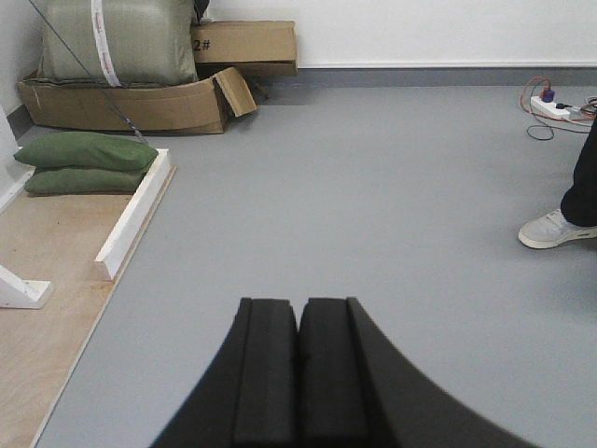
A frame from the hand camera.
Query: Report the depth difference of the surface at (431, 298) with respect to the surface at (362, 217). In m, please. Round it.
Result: -0.3 m
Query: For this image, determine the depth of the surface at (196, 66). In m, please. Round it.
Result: 2.2 m
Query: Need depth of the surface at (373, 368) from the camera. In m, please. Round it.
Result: 0.1 m
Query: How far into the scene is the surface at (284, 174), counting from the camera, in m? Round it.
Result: 1.9 m
